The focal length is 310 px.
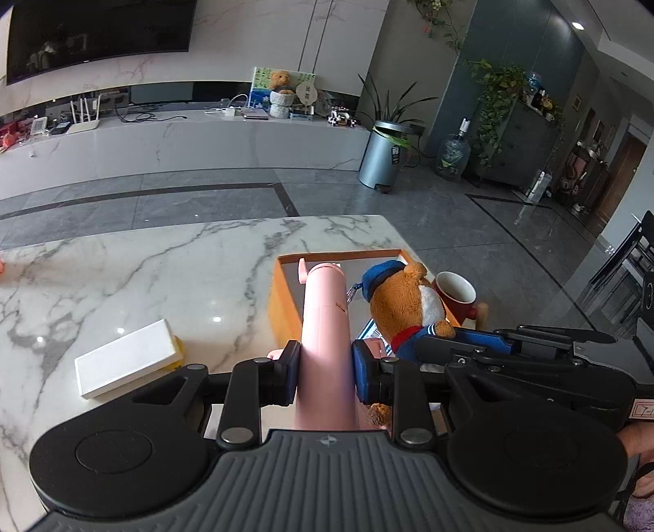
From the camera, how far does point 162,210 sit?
128.0 centimetres

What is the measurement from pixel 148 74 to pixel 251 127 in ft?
2.464

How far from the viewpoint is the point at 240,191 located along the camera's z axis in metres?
1.530

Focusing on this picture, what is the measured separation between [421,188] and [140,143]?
1883 millimetres

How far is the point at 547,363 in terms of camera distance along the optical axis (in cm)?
12.5

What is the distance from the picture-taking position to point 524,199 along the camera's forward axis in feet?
9.368

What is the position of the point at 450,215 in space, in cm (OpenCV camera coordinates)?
(81.4, -38.0, 191.7)

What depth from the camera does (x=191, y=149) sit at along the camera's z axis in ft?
4.918

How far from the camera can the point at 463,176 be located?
2602mm

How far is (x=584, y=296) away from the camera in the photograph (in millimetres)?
1682

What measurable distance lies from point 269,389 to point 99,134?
180.3 cm

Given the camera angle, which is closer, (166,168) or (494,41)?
(166,168)

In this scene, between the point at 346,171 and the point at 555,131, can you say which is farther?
the point at 555,131

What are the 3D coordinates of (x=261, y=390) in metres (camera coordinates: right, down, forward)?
(-0.023, 0.039, 0.096)

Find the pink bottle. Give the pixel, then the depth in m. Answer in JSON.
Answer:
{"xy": [325, 323], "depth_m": 0.144}

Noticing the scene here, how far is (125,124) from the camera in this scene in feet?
4.076

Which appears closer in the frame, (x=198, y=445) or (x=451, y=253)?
(x=198, y=445)

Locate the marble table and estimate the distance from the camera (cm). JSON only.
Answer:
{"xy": [162, 265], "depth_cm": 49.7}

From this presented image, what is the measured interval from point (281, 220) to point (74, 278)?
464 millimetres
